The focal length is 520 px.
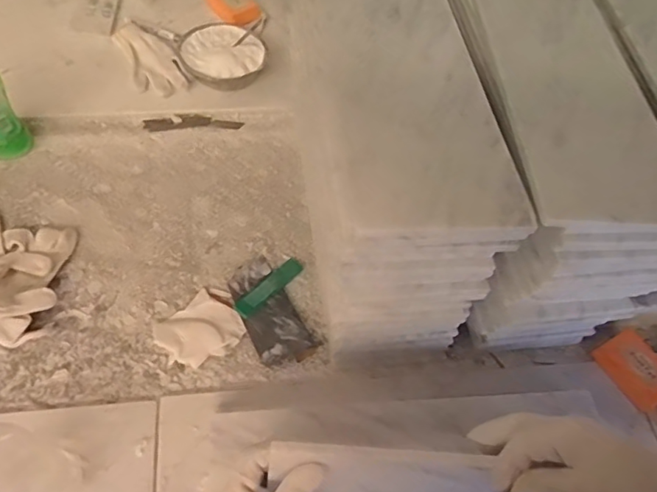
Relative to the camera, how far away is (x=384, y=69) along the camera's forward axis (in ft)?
1.680

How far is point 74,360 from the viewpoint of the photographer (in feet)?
2.091

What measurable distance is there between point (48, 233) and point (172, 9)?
53.1 centimetres

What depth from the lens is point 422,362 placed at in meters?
0.678

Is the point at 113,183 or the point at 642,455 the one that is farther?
the point at 113,183

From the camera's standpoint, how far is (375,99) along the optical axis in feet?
1.593

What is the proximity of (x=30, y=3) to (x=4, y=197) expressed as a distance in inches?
16.53

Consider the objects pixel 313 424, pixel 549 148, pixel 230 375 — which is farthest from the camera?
pixel 230 375

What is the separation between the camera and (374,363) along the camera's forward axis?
2.186 ft

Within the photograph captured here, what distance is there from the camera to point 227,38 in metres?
0.912

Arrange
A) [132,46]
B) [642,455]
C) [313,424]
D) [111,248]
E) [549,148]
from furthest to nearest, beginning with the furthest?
[132,46], [111,248], [313,424], [549,148], [642,455]

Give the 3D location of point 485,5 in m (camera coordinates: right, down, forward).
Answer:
(0.179, -0.274, 0.597)

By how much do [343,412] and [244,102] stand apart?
550 mm

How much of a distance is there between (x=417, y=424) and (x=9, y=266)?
1.762 ft

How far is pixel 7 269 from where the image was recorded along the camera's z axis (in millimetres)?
660

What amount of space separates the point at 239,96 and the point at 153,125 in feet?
0.492

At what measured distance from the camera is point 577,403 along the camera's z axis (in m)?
0.623

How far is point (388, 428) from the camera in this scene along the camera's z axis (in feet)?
1.894

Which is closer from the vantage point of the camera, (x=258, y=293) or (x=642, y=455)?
(x=642, y=455)

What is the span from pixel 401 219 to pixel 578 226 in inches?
6.24

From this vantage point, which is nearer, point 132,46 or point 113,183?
point 113,183

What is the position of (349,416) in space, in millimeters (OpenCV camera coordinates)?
(23, 190, 583)

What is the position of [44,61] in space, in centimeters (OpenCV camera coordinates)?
(-47.9, -31.1, 88.4)
